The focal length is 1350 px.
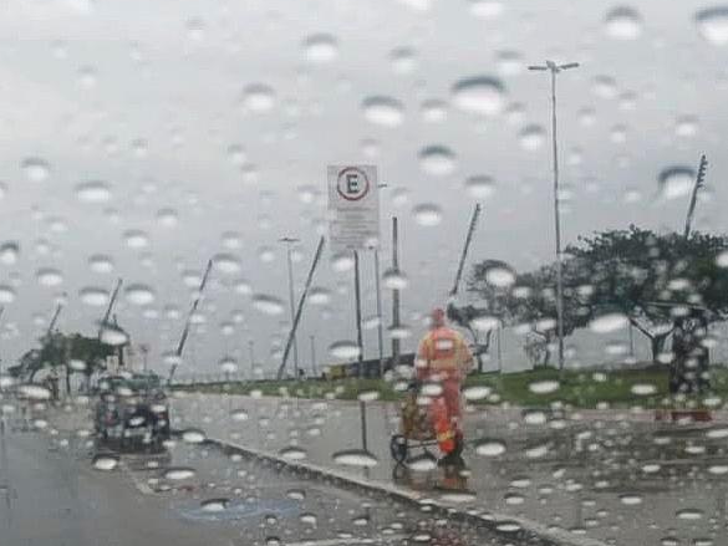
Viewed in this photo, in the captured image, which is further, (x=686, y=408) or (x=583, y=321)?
(x=686, y=408)

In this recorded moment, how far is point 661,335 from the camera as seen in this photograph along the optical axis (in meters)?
8.81

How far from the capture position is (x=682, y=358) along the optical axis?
9.58m

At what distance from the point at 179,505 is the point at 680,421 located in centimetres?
456

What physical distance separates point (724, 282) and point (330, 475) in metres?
4.70

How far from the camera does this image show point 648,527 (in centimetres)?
807

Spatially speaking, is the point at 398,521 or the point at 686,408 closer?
the point at 398,521

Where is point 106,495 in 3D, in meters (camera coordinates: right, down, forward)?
(-2.23, 1.93, 11.71)

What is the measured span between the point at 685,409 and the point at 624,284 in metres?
3.64

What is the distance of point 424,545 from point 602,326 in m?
1.83

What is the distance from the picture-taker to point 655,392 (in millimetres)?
10498

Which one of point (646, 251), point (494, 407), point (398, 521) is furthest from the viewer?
point (494, 407)

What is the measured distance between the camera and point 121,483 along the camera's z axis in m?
12.3

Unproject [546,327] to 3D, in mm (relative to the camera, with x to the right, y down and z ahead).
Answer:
(1137, 340, 8344)

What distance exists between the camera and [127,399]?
10822 mm

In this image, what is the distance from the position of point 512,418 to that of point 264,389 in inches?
86.6

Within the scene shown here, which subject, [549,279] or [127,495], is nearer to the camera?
[549,279]

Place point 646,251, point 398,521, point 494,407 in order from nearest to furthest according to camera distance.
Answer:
point 646,251
point 398,521
point 494,407

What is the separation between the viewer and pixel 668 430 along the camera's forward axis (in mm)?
12624

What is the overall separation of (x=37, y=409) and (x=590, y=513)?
4.77 meters

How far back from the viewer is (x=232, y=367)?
8608 mm

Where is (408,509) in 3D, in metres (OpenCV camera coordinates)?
(0.34, 1.78, 10.12)

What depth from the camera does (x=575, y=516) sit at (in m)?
8.74
